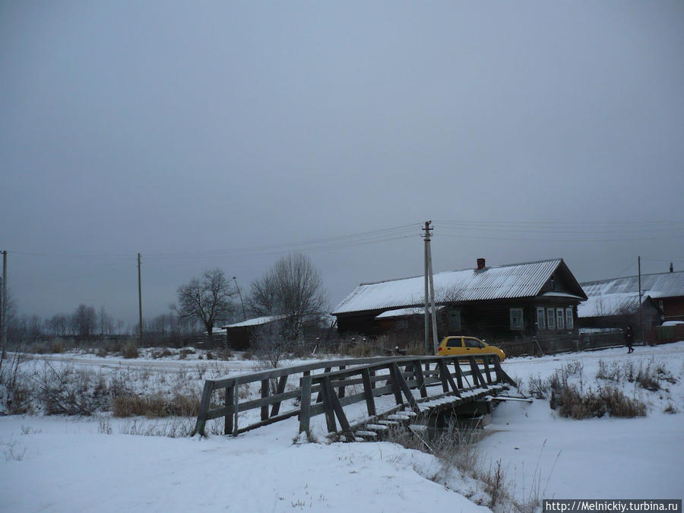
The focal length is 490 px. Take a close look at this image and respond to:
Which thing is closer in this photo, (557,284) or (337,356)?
(337,356)

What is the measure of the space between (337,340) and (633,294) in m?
36.1

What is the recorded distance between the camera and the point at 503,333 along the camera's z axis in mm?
34156

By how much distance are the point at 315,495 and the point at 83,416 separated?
13.8 m

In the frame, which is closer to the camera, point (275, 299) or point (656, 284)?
point (275, 299)

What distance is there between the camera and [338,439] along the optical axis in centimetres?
748

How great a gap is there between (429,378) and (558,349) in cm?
1834

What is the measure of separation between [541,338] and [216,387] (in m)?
26.5

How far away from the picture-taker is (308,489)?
203 inches

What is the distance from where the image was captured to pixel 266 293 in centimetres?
4528

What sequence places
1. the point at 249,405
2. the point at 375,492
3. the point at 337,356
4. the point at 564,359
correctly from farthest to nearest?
the point at 337,356 → the point at 564,359 → the point at 249,405 → the point at 375,492

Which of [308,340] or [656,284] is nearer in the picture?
[308,340]

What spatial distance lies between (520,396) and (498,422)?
3.79ft

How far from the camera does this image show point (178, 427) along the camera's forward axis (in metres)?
10.9

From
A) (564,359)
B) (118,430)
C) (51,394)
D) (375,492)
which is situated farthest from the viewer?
(564,359)

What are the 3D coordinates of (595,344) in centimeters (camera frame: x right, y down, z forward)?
(1573, 547, 3055)

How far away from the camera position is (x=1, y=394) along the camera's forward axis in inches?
690

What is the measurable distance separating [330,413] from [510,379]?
10.5 metres

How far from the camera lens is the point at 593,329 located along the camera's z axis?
46188mm

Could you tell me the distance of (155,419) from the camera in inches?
556

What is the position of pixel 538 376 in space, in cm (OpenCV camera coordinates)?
(662, 405, 1659)

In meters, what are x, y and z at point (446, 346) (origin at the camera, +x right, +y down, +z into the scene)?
(4.91, 4.25, 23.14)

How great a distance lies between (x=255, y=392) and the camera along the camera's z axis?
16.3m
